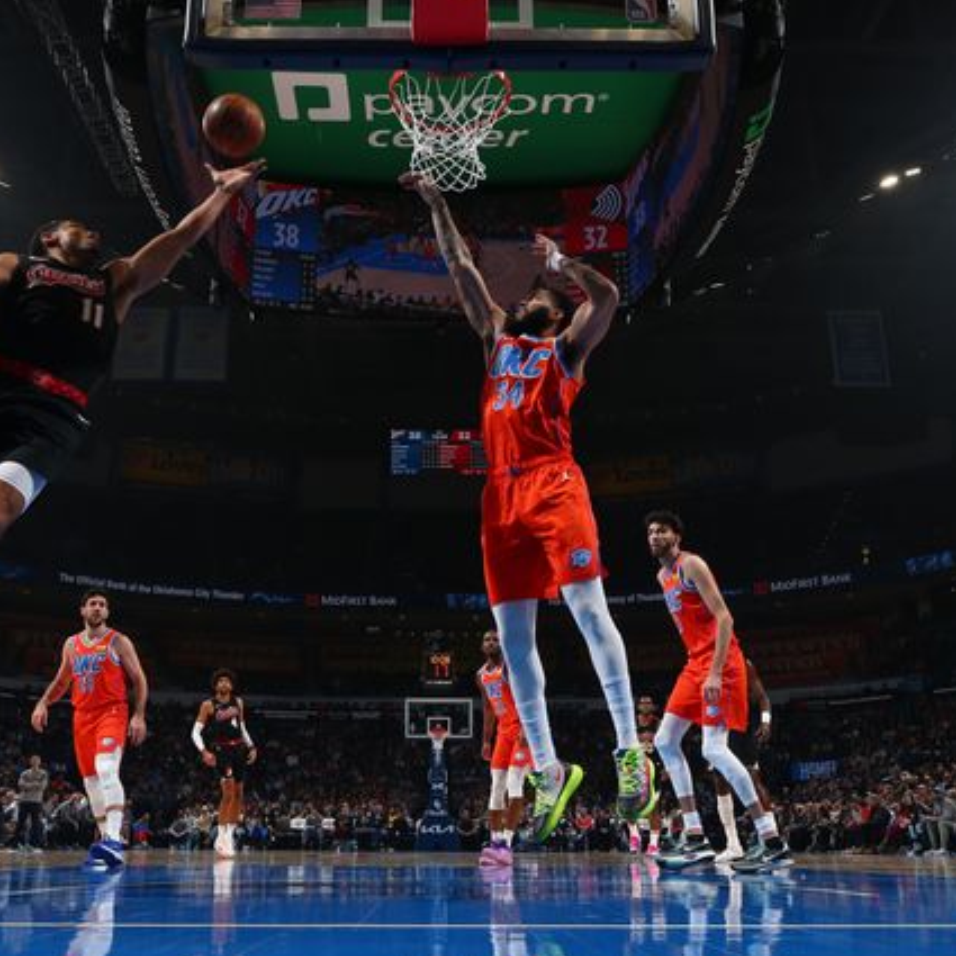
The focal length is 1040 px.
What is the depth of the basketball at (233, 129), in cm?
478.1
